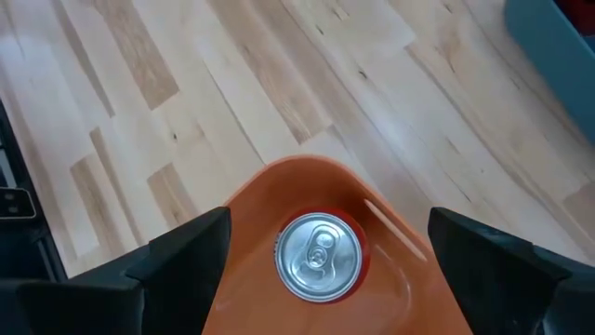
Calculate the tool-frame translation, excluding approach, that aligns the gripper with the blue bin at [561, 54].
Options: left 0.211 m, then down 0.058 m | right 0.211 m, then down 0.058 m | right 0.211 m, then up 0.058 m | left 0.211 m, then up 0.058 m

right 0.211 m, then up 0.058 m

how far do I still have to push forward to be even with the blue bin at [561, 54]
Options: 0.047 m | 0.092 m | 0.024 m | 0.181 m

0.181 m

According to the camera on the gripper, do we move up or down to point at the orange bin at [402, 302]?
Options: up | down

down

gripper has to go left to reach the orange bin at [402, 302]?
Options: No | Yes

No

